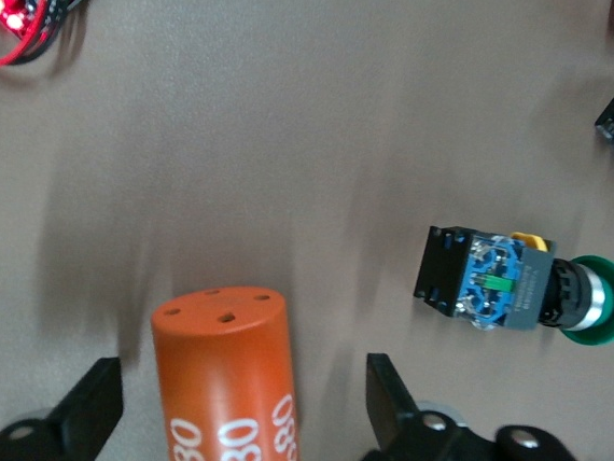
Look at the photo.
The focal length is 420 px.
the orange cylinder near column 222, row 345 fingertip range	4.7 centimeters
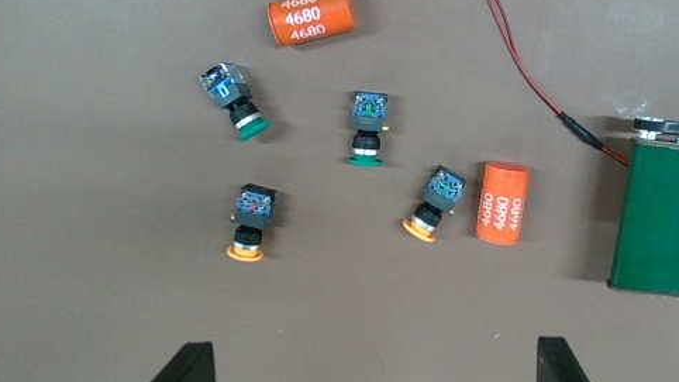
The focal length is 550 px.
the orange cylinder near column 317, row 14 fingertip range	42.4 centimeters
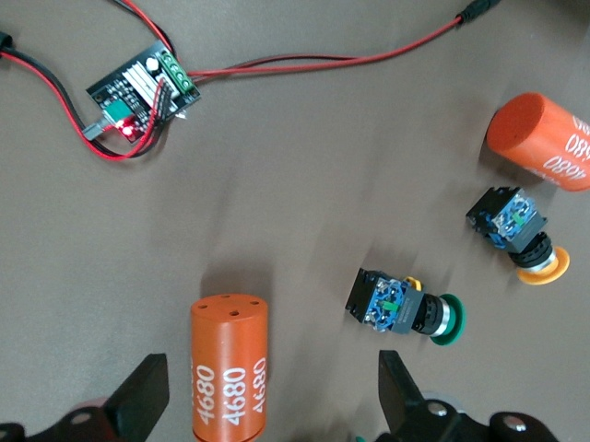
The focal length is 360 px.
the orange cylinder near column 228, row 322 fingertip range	4.2 centimeters
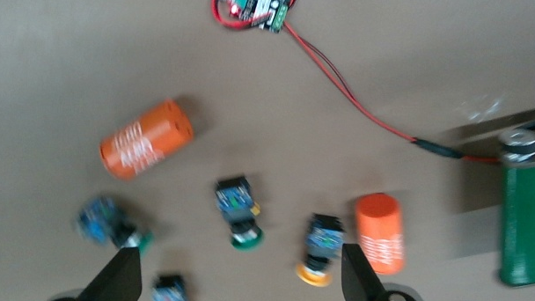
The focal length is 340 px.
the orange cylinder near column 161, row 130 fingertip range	18.1 centimeters
